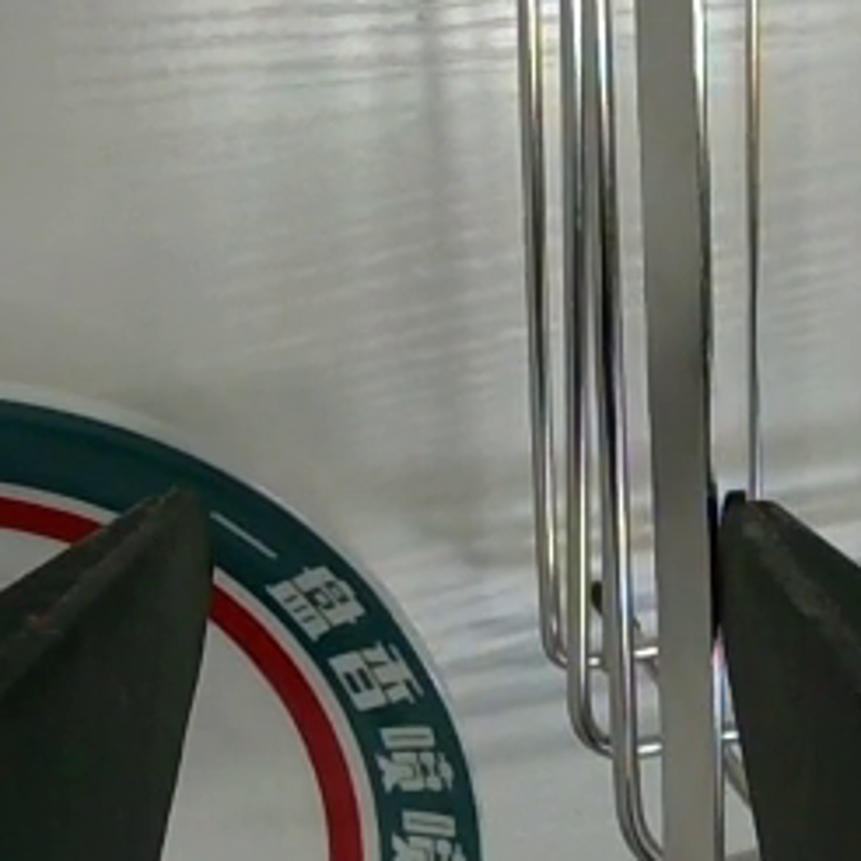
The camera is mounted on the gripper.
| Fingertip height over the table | 9.9 centimetres. |
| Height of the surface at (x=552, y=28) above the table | 0.0 centimetres. |
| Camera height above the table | 23.6 centimetres. |
